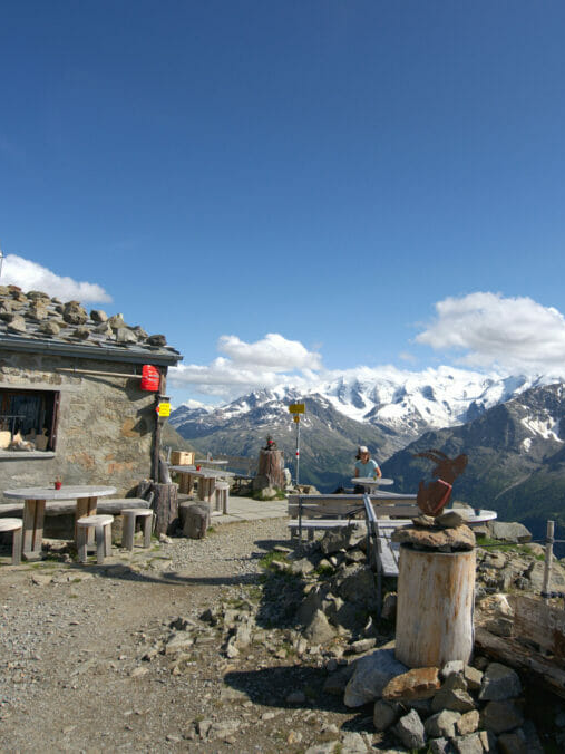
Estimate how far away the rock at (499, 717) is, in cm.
487.1
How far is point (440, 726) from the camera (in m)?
4.777
